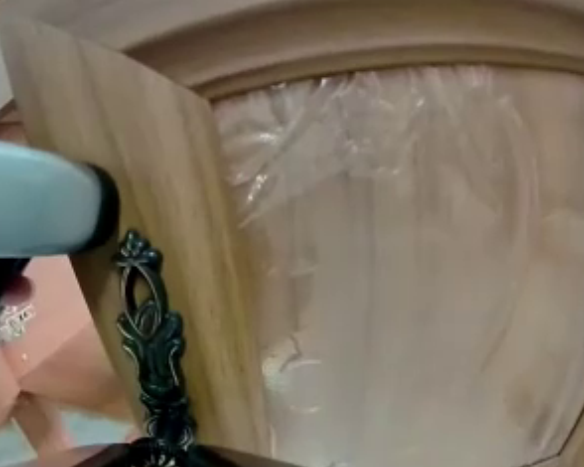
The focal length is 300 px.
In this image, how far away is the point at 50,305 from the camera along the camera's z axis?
1.005ft

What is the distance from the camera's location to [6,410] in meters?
0.190

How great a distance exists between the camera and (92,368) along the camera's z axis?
0.266m

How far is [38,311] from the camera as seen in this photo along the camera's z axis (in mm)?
283

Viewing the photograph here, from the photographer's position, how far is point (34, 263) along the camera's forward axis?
11.54 inches

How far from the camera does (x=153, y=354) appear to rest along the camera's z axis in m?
0.089
